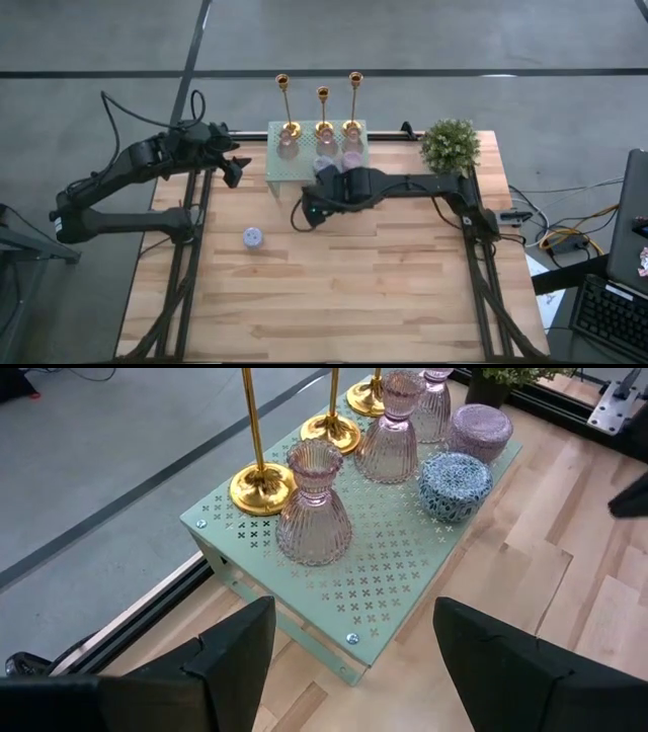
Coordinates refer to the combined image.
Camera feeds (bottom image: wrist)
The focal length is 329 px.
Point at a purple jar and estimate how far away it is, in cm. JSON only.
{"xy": [481, 429], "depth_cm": 32.4}
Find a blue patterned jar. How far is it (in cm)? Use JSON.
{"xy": [457, 483], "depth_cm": 28.6}
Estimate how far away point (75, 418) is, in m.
1.840
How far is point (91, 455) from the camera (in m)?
1.689
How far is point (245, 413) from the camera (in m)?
1.903
